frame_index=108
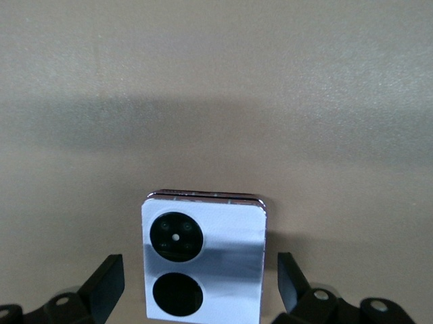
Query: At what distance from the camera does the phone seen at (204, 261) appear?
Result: 15.1 centimeters
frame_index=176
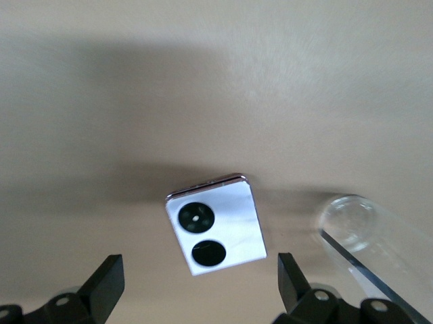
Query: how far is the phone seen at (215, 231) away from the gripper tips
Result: 7.0 centimeters
